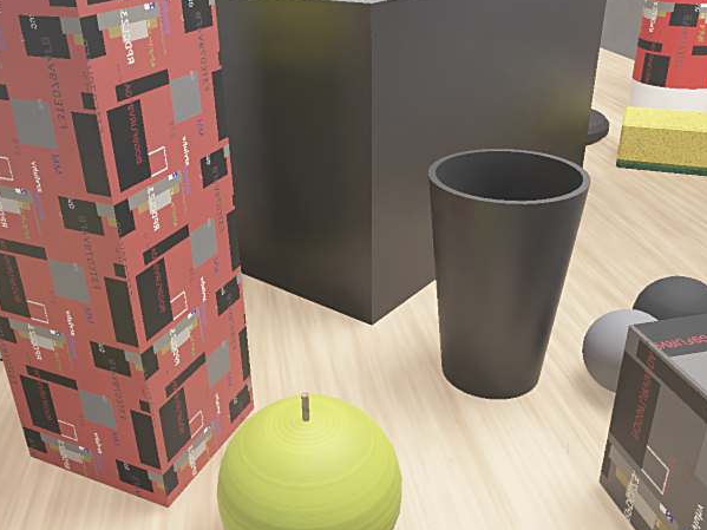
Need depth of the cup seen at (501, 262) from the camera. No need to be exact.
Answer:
0.29 m.
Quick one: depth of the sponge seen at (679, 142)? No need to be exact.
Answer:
0.58 m.
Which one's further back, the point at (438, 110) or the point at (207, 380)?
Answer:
The point at (438, 110).
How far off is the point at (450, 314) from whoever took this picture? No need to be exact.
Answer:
0.32 m.
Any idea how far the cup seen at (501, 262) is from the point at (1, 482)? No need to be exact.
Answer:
0.23 m.
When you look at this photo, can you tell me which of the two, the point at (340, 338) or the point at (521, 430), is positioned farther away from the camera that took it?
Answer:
The point at (340, 338).
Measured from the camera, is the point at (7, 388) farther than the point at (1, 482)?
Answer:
Yes.
